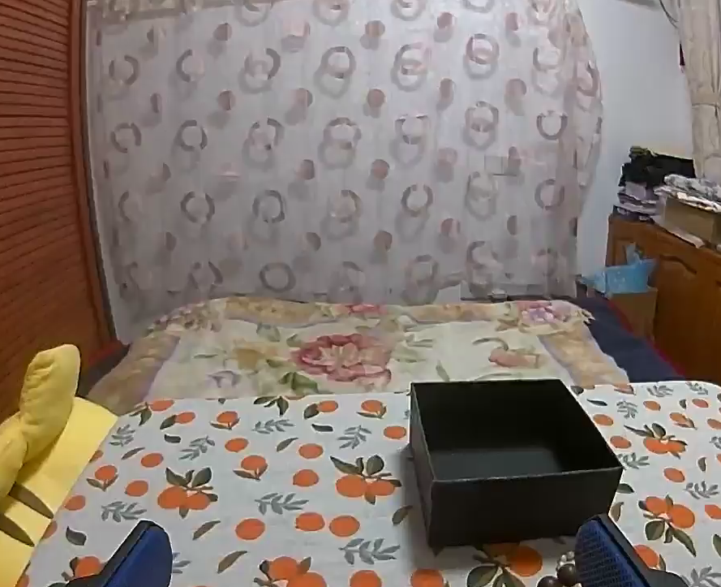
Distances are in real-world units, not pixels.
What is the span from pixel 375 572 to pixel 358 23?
2.190 metres

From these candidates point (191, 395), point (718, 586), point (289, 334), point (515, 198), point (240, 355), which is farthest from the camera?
point (515, 198)

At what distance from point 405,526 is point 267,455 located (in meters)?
0.139

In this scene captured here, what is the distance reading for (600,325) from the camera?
4.568 feet

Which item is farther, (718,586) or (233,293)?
(233,293)

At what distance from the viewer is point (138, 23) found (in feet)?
6.177

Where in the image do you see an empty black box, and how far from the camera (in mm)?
[508, 459], 380 mm

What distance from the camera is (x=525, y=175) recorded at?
7.134ft

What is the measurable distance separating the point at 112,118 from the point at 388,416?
2.151 m

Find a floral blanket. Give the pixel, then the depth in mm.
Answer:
[374,341], 1353 mm

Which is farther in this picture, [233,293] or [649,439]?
[233,293]

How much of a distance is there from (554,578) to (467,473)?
132 mm

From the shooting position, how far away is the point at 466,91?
207.8 cm

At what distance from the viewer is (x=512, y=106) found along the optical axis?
2.091 metres

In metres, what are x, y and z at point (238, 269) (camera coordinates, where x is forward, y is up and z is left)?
(2.240, 0.117, 0.557)

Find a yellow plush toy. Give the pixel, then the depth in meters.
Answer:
[9,495], 0.445 meters

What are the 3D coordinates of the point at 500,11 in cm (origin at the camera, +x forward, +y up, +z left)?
(196.7, 131.9, -61.5)

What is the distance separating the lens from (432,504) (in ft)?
0.910

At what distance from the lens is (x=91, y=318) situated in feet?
3.973

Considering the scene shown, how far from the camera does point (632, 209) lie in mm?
2131

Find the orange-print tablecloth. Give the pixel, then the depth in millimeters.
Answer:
(293, 479), 364 millimeters
